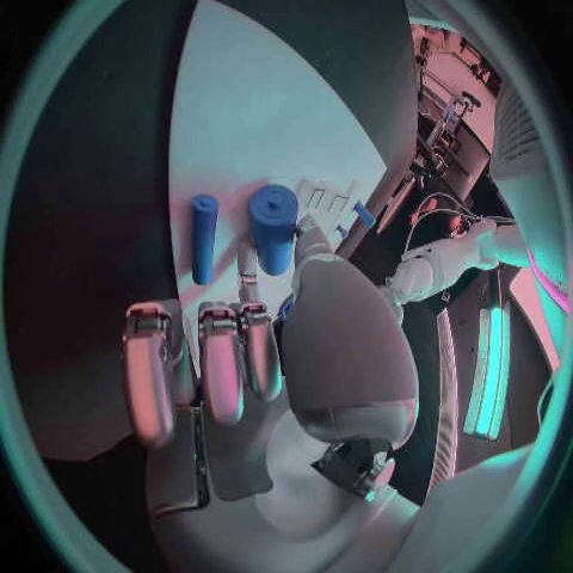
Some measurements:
Which is further into the scene, the spot at (244, 137) or the spot at (321, 156)?
Answer:
the spot at (321, 156)
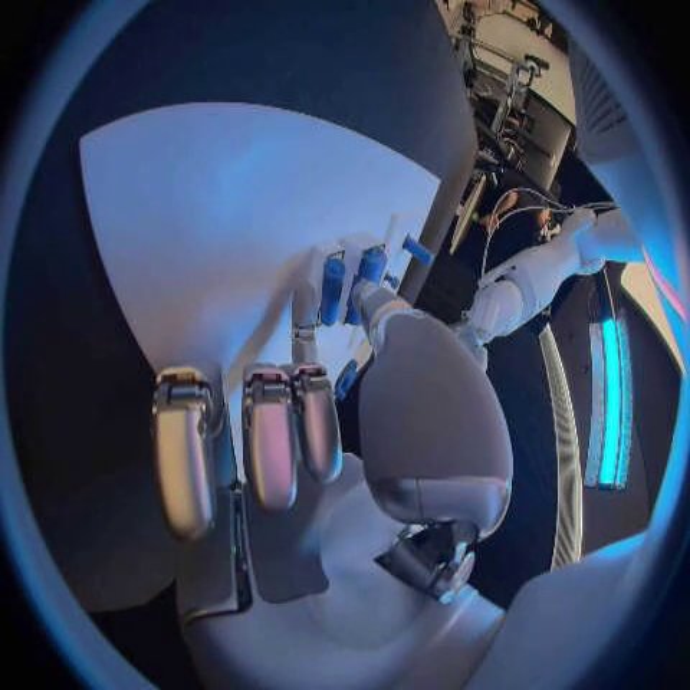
Which is further into the scene, the spot at (463, 223) or the spot at (410, 260)?
Answer:
the spot at (463, 223)
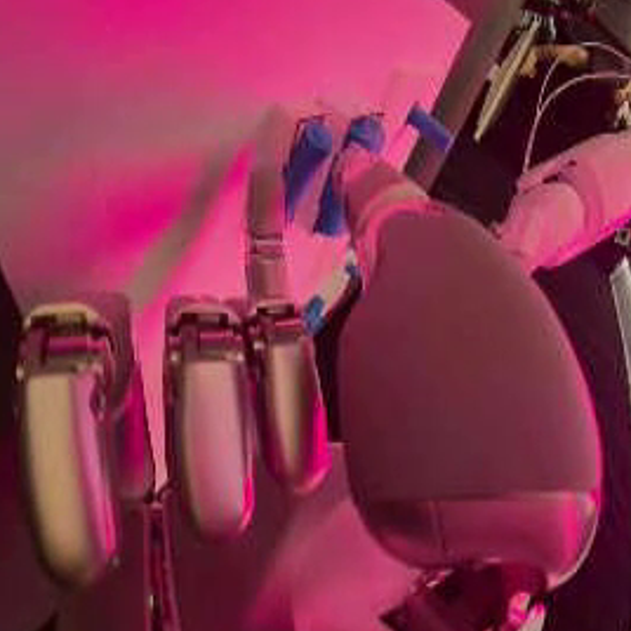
Which is further into the scene, the spot at (149, 380) or the spot at (50, 250)?
Answer:
the spot at (149, 380)
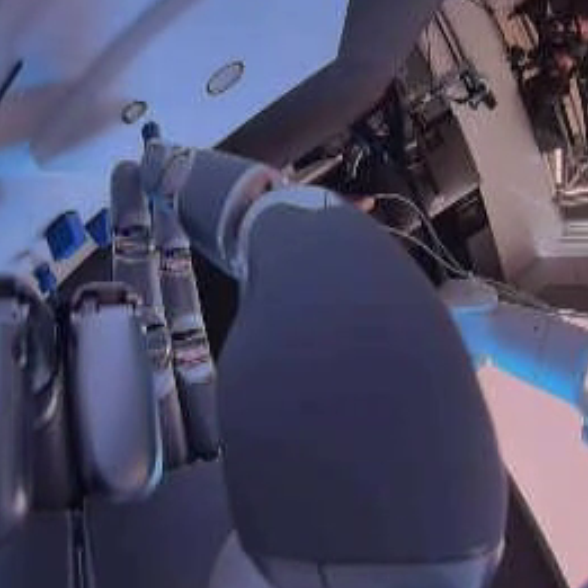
Which is further into the scene, the spot at (271, 39) or the spot at (327, 73)?
Answer:
the spot at (327, 73)
